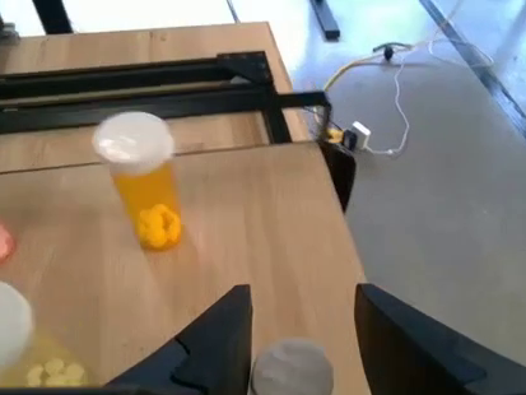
Input: to point at the small grey-capped bottle how must the gripper move in left right and up down
Output: left by 6mm, down by 10mm
